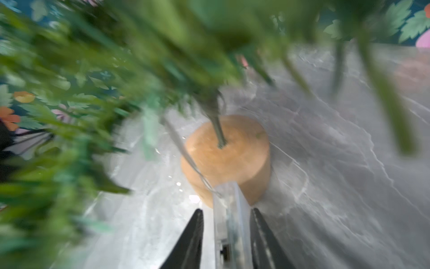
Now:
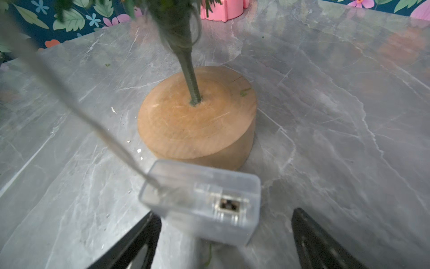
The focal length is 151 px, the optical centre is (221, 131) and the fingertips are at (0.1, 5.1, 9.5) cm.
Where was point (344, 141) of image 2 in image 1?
[353, 171]
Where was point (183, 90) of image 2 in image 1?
[212, 136]
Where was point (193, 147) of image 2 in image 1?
[222, 181]
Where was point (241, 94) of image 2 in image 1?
[256, 137]
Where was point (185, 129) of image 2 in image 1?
[215, 167]
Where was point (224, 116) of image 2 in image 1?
[244, 155]
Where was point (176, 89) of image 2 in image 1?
[207, 135]
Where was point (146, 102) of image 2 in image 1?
[185, 146]
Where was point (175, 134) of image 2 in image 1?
[208, 172]
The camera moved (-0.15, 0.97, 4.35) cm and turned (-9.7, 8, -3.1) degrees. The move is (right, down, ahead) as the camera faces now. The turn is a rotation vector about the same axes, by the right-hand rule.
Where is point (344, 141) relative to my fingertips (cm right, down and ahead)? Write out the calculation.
Match in image 1: (353, 171)
Lens distortion: small
Corrected for the turn = (353, 171) rotated by (9.7, -8, 3.1) degrees = (315, 148)
Parallax in x = 315 - 344 = -29 px
Pixels from centre = 315 - 221 = 94 px
Depth = (focal length * move right - pixels from centre * move ahead) / parallax = (151 * (-0.15) - 94 * 4.35) / (-29) = (-22.65 - 408.9) / (-29) = -431.55 / (-29) = 14.9 cm
Right of the camera = (x - centre x) * depth / focal length = (344 - 221) * 14.9 / 151 = 12.1 cm
Down from the camera = (y - centre y) * depth / focal length = (141 - 131) * 14.9 / 151 = 1.0 cm
Offset = (right, down, depth) - fingertips = (12.1, 1.0, 14.9) - (0.1, 5.1, 9.5) = (12.0, -4.1, 5.4) cm
If I closed now, would that point be between the fingertips? no
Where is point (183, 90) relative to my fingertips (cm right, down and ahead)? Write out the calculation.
Match in image 1: (212, 136)
Lens distortion: small, but non-square pixels can throw off triangulation
Estimated depth: about 15.0 cm
Right of the camera: about -3.8 cm
Down from the camera: about -3.7 cm
Offset = (right, down, depth) - fingertips = (-3.8, -3.7, 15.0) - (0.1, 5.1, 9.5) = (-3.9, -8.8, 5.5) cm
If I closed now, would that point be between the fingertips? no
